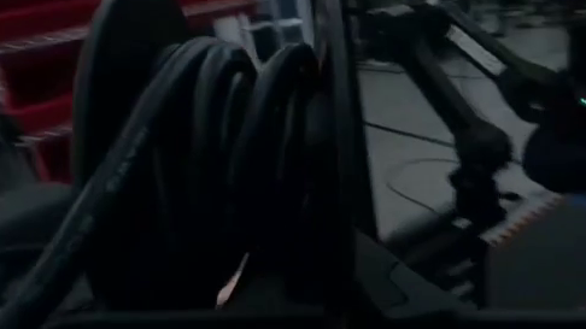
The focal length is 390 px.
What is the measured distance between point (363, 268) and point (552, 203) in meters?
2.305

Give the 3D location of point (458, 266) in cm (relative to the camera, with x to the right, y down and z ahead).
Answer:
(25.6, 15.9, 60.6)

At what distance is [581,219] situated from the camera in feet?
5.854

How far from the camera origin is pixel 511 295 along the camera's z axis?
1.445 m

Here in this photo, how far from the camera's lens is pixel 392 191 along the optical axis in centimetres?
260.4

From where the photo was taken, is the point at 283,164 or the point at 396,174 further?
the point at 396,174

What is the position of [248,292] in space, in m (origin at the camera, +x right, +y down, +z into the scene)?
(-0.007, 0.021, 0.064)

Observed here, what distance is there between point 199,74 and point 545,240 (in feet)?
6.576

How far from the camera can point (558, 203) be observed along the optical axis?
1.960 metres

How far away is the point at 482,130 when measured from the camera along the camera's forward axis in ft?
1.917

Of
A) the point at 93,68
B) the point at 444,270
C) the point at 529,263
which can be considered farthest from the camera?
the point at 529,263

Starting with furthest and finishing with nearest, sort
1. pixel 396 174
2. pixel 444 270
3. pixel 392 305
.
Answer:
pixel 396 174 > pixel 444 270 > pixel 392 305

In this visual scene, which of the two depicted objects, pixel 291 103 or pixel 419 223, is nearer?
pixel 291 103

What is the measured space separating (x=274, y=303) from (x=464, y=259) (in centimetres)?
62.4

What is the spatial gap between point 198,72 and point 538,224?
6.926ft

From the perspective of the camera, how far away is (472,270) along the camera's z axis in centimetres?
61.8

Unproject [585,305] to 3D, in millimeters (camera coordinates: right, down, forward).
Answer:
(1005, 485, 1343)

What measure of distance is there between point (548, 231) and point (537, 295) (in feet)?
1.505

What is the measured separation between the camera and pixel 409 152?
3.167 meters

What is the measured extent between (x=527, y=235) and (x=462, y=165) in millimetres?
1434

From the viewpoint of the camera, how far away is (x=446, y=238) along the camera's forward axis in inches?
23.98

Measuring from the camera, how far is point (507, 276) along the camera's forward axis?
1544 mm
